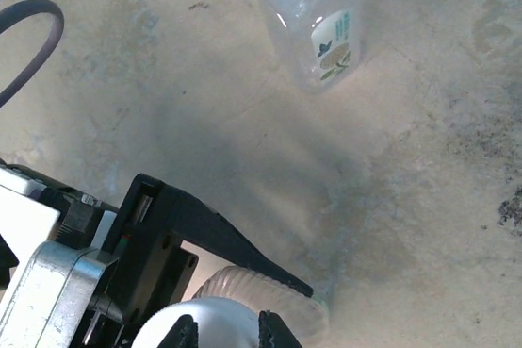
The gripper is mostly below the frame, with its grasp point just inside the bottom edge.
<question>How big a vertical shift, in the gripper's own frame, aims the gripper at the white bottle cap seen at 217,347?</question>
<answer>5 mm down</answer>
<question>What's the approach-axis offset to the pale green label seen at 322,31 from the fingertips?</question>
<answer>about 196 mm</answer>
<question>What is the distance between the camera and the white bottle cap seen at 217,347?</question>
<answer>about 98 mm</answer>
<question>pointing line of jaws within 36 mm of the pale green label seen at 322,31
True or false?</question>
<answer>false</answer>
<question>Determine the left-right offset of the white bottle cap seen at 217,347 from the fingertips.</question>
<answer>3 mm to the left</answer>
